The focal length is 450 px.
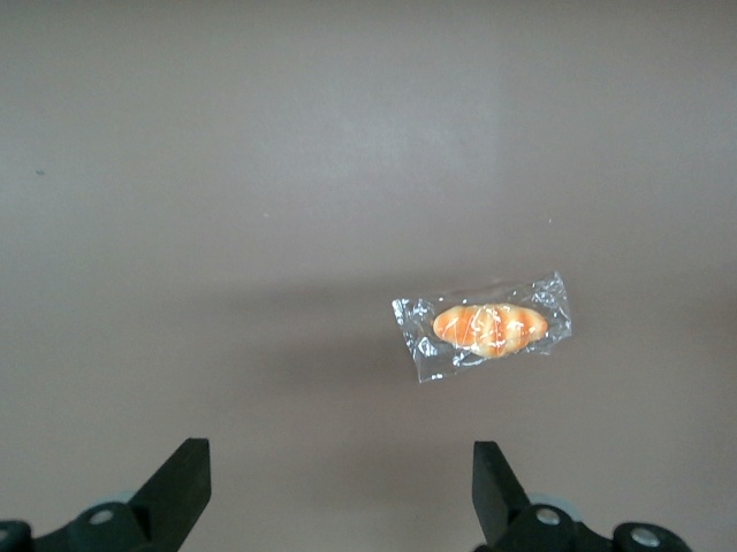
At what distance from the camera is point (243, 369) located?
21.51 inches

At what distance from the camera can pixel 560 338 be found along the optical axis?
21.23 inches

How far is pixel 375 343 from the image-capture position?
1.783 ft

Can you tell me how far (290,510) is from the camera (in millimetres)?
579

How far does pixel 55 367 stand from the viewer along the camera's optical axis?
1.773ft

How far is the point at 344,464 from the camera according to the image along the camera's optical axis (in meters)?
0.570

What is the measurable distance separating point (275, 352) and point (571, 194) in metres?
0.397

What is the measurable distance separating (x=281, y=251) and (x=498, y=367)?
299 millimetres

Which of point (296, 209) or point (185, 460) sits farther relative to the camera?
point (296, 209)

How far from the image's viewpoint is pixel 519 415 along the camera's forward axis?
564 mm

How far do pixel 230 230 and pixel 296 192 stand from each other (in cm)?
8.9

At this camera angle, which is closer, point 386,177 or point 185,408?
point 386,177

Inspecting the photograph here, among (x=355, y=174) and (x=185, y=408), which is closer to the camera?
(x=355, y=174)

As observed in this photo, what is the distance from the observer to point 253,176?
50.8cm

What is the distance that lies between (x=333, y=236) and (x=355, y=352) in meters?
0.143

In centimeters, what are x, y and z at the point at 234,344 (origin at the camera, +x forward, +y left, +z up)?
(54.1, 16.7, -7.5)

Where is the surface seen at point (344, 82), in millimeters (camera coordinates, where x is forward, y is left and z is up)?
(492, 30, 221)

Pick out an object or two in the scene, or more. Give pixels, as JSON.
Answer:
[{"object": "clear packet", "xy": [487, 327]}]
